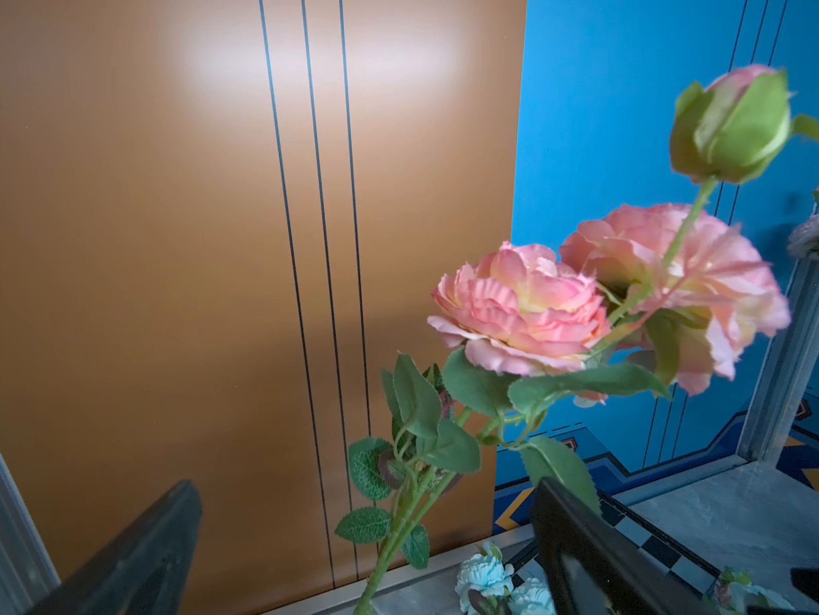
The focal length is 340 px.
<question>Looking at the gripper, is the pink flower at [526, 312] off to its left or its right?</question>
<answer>right</answer>
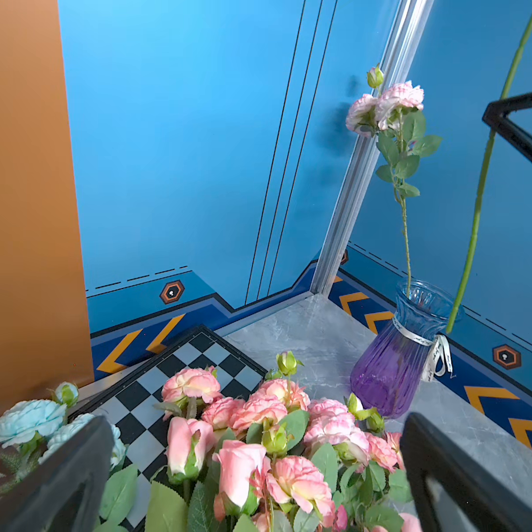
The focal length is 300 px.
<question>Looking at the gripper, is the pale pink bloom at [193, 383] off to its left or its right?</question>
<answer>left</answer>
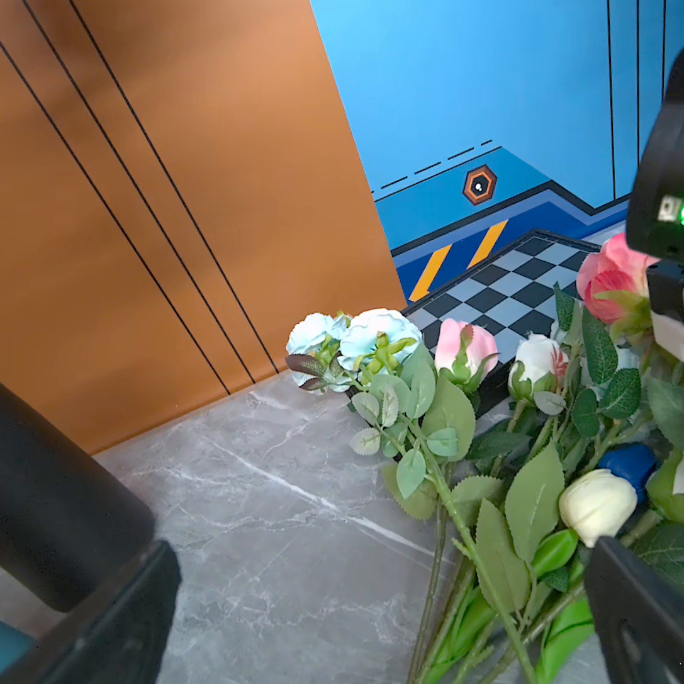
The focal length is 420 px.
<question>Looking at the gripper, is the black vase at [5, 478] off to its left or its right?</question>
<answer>left</answer>
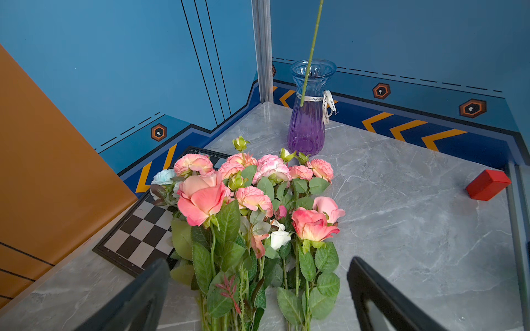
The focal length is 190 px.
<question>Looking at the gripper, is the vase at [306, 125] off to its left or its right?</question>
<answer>right</answer>
